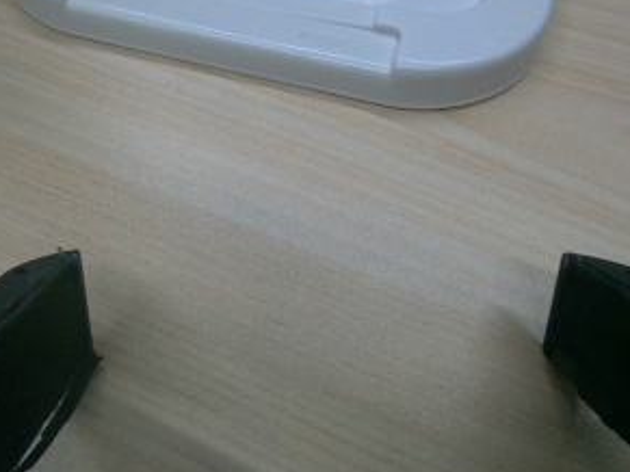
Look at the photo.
Depth of point x=537, y=109 from the viewer, in cm?

13.1

How far away from the viewer does point x=252, y=37 sit, in cm?

12.3

How far away from the viewer does point x=618, y=256 sit, in cm?

11.2

point x=269, y=265 further from lens than point x=589, y=135

No.

how far is it point x=537, y=109 to point x=618, y=256
(in cm)

4.4

Compute the norm of the vector from point x=269, y=265 to point x=453, y=338. (in cm)

4.2

What depth does the camera see point x=453, y=338 at, in cm?

10.0

